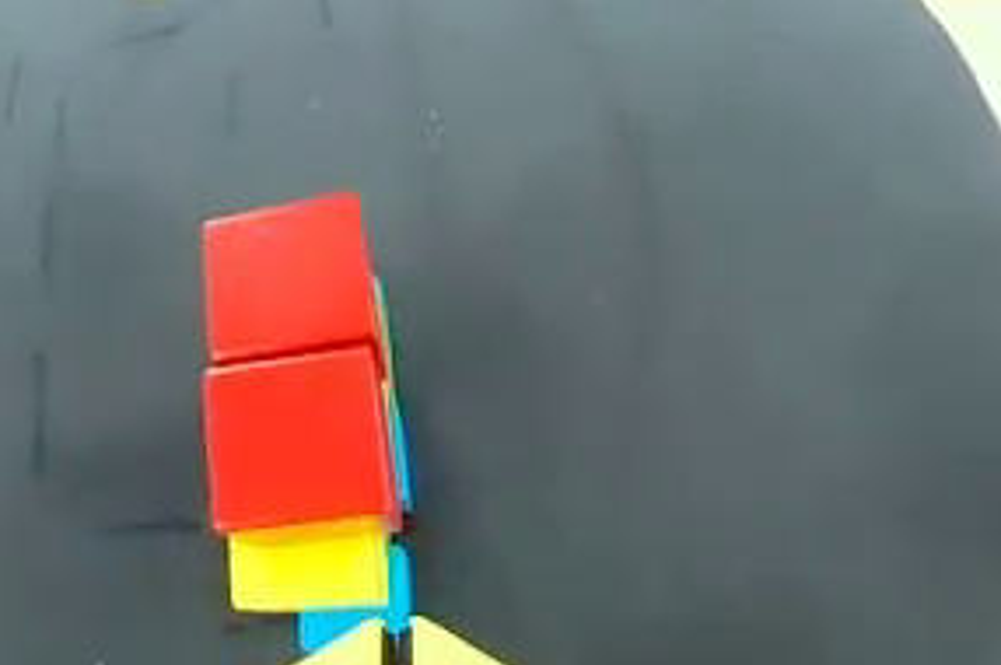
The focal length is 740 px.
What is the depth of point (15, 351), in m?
0.267
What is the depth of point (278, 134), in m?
0.294
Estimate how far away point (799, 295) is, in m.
0.251
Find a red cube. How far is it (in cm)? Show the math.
Position in the image: (295, 421)
Endpoints: (209, 449), (387, 436)
Apparent size = √((387 - 209)² + (449 - 436)²) = 178 px
Physical size ≈ 3.1 cm
Depth = focal length · physical size / apparent size = 740 · 3.1 / 178 = 12.9 cm
